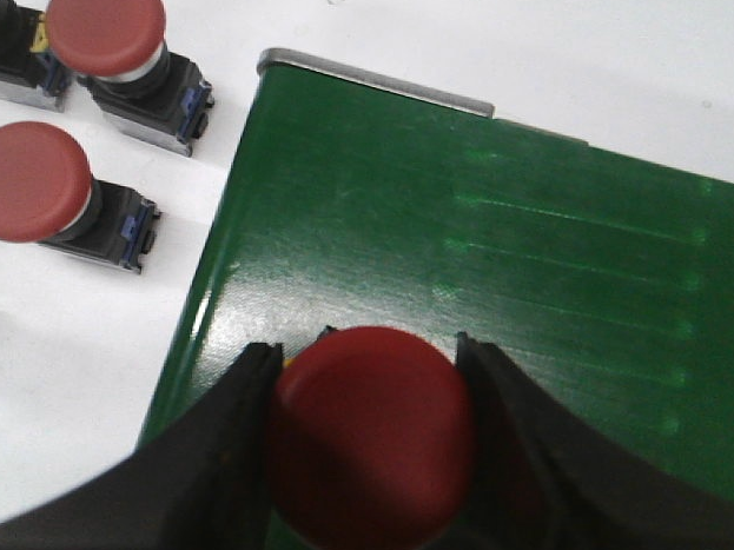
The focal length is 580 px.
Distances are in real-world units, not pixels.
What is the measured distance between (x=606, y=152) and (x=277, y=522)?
6.00 inches

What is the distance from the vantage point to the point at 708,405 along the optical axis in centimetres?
17.7

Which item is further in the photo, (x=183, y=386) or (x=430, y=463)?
(x=183, y=386)

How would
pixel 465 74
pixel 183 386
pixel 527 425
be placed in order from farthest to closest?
pixel 465 74, pixel 183 386, pixel 527 425

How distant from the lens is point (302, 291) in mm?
179

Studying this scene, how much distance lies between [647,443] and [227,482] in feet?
0.459

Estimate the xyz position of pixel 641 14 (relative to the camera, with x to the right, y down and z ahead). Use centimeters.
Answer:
(13.3, -12.6, 27.7)

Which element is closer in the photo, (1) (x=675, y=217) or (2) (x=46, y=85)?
(1) (x=675, y=217)

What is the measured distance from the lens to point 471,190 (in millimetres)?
185

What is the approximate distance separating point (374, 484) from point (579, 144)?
137mm

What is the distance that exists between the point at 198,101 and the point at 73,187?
0.267 feet

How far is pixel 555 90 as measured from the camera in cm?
26.8

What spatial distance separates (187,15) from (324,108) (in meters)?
0.123

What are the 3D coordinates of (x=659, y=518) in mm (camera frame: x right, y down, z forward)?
(31, 26, 64)

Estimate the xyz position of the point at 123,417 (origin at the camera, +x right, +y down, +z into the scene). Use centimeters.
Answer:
(-9.8, 5.7, 23.6)

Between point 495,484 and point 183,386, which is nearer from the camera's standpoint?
point 495,484

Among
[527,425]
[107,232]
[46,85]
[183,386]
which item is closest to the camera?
[527,425]

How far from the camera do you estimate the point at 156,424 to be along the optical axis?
17.1 centimetres

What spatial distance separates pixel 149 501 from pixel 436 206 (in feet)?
0.445

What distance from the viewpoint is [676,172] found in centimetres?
18.9

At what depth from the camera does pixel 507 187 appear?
186mm

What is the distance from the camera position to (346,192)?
0.184 metres

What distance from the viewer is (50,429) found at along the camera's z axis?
23.4cm
